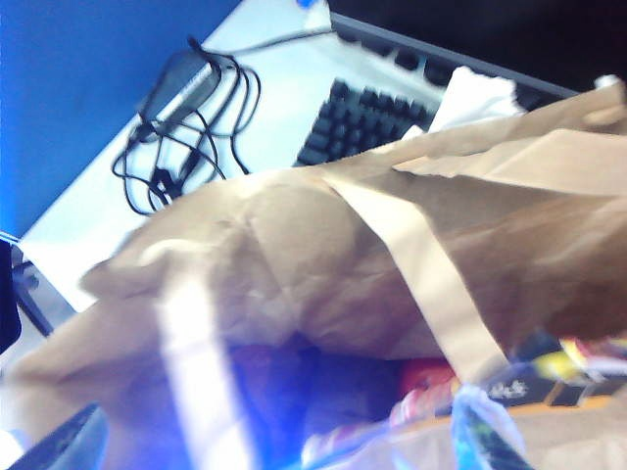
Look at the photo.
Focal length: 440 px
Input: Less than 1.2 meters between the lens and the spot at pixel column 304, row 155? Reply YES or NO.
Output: YES
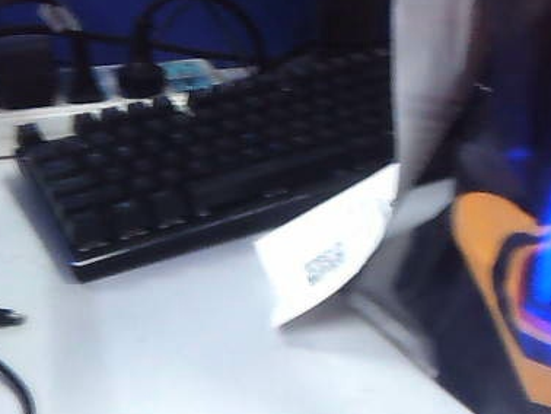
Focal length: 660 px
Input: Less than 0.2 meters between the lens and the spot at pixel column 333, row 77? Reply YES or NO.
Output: NO
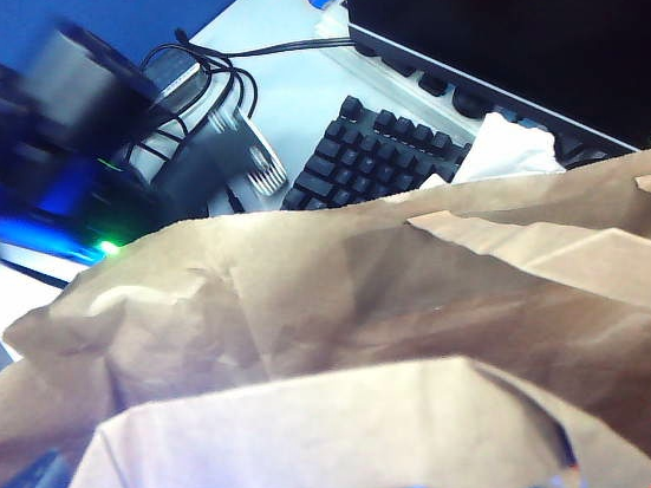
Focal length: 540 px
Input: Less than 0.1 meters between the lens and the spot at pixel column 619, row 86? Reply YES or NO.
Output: NO
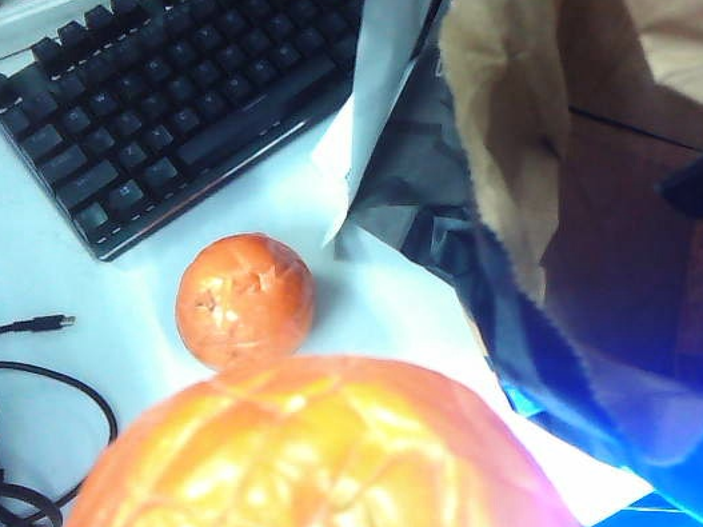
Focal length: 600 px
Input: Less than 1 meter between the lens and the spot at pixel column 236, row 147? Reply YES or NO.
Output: YES
